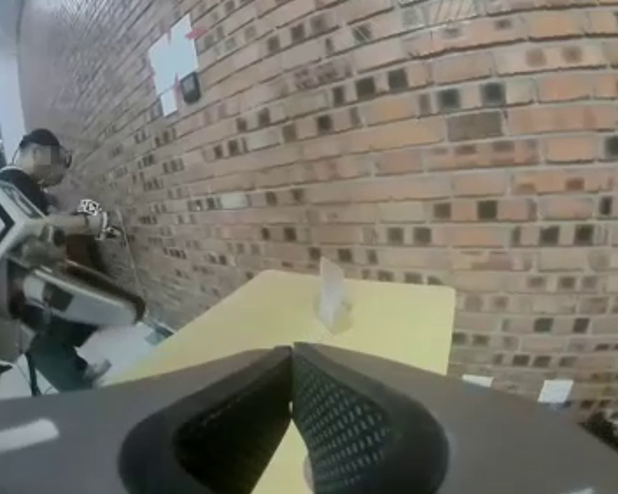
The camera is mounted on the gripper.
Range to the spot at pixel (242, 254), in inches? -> 38.0 inches
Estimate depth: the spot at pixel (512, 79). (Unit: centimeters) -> 37.8 centimeters
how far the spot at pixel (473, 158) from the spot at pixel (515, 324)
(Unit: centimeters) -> 42.4 centimeters
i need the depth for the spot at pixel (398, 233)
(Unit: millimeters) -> 635 millimeters
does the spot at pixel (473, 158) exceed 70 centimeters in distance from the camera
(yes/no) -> no
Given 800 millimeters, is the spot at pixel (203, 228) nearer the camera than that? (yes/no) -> no
